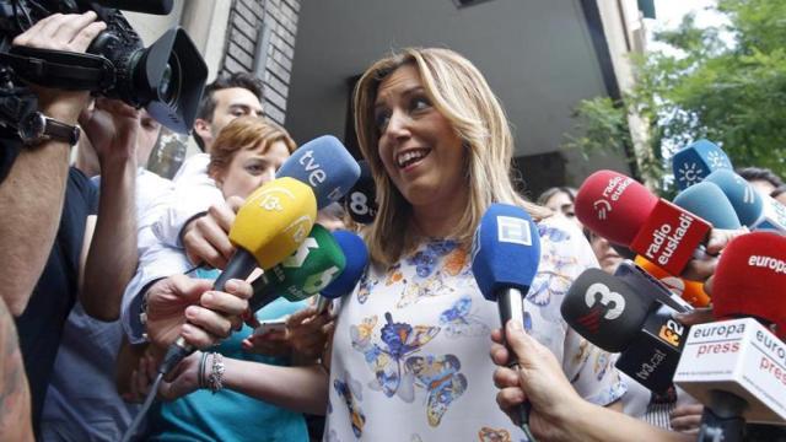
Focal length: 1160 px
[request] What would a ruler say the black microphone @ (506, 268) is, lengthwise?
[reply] 23.8 cm.
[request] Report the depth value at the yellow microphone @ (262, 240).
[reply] 116.7 cm.
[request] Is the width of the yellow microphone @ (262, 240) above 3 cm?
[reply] Yes.
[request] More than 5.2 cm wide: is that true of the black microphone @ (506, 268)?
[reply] Yes.
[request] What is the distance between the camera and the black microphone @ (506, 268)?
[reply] 115.9 cm.
